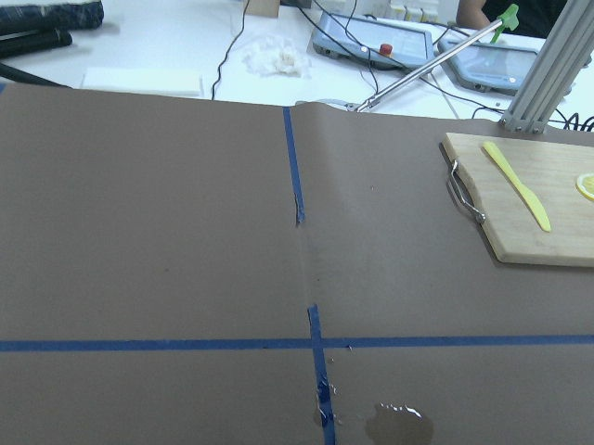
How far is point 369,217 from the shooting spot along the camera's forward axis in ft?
1.728

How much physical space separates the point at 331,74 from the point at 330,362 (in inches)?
29.69

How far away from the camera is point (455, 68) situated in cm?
105.1

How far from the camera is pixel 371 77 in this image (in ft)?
3.261

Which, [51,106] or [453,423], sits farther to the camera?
[51,106]

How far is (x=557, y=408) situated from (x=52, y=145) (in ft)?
2.029

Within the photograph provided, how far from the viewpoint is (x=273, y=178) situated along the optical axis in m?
0.550

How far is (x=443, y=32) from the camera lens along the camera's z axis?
3.861ft

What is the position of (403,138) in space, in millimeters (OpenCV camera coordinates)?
(161, -131, 656)

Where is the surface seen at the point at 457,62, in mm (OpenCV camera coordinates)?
(390, -398, 1055)

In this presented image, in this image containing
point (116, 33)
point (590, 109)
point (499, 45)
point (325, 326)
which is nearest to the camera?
point (325, 326)

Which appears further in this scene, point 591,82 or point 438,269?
point 591,82

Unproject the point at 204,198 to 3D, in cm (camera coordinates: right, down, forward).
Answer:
(-10.9, -3.1, 50.8)

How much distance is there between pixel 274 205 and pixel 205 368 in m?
0.215

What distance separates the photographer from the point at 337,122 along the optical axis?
65.9 centimetres

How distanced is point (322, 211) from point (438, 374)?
0.727 feet

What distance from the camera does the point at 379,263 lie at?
47.7 centimetres

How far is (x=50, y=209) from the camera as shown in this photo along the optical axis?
1.519 feet

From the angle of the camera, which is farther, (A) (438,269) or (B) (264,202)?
(B) (264,202)

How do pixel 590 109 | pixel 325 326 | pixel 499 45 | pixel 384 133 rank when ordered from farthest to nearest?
1. pixel 499 45
2. pixel 590 109
3. pixel 384 133
4. pixel 325 326

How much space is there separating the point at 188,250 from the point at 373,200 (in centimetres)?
23.9

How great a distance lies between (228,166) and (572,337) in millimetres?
434

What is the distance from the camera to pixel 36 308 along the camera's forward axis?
382 millimetres
